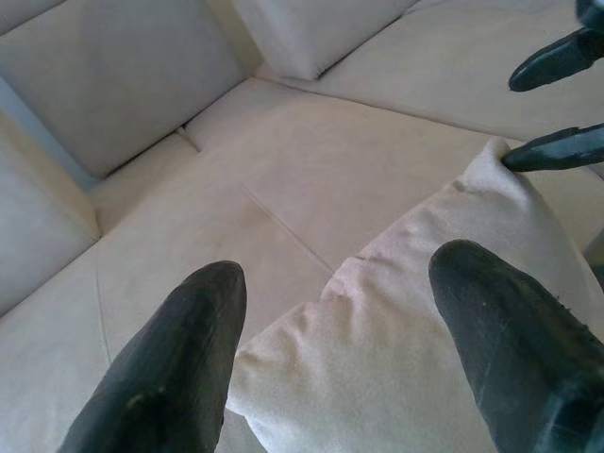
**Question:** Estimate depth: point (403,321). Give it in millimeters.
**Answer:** 235 millimeters

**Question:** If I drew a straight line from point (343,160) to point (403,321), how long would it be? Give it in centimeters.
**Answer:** 39.6 centimeters

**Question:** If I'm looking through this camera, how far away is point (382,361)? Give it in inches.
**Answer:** 8.9 inches

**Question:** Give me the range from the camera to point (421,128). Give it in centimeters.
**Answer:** 57.8 centimeters

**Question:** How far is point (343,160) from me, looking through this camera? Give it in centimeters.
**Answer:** 59.5 centimeters

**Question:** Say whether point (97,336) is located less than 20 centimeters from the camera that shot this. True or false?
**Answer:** false

